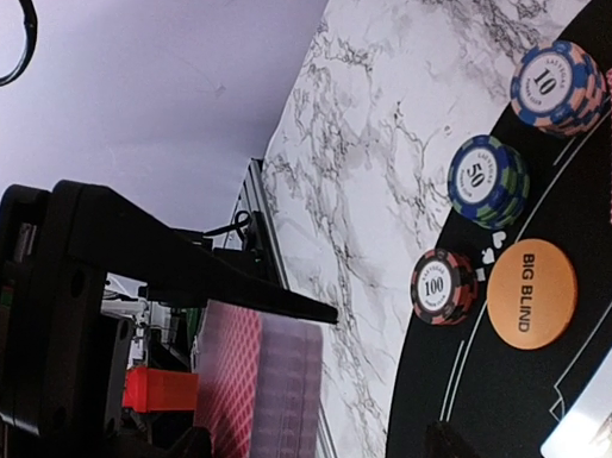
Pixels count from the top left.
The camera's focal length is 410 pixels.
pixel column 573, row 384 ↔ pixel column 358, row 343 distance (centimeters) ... 17
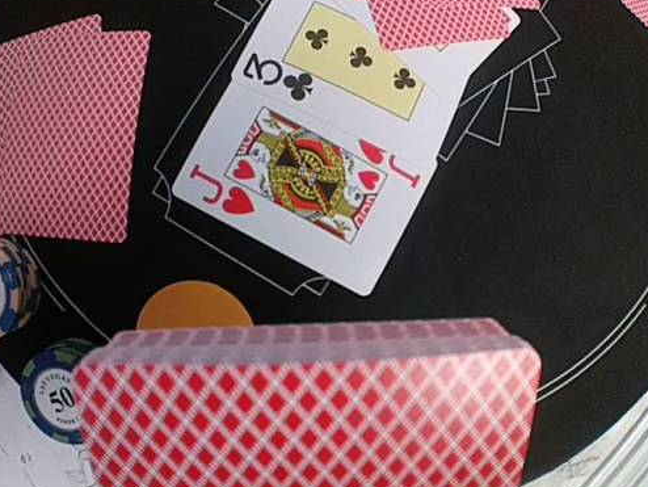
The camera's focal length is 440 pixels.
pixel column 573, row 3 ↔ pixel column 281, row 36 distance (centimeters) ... 15
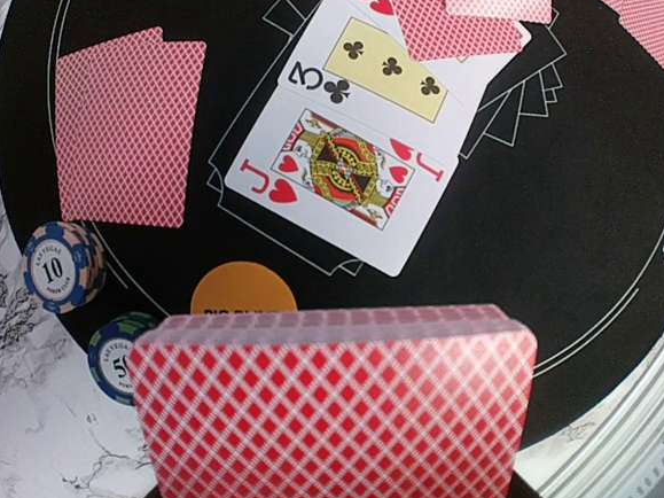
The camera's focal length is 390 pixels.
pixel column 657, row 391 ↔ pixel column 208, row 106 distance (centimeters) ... 33
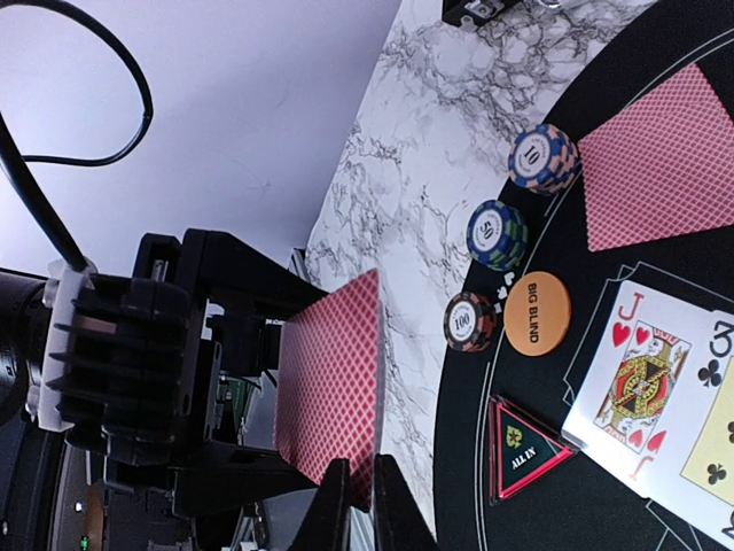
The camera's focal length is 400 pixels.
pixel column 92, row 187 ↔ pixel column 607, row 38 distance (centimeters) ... 69
